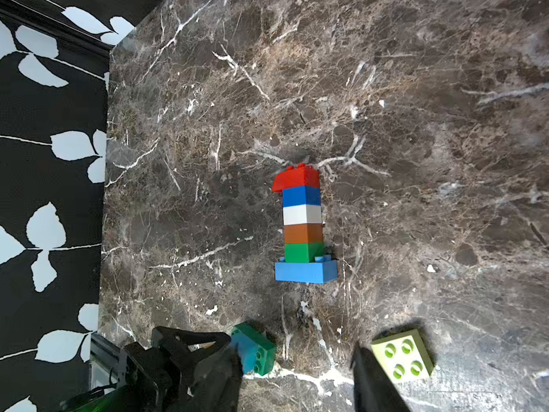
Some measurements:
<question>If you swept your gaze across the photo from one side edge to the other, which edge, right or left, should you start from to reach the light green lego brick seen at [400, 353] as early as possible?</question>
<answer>right</answer>
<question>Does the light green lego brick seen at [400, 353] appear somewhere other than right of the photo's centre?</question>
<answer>no</answer>
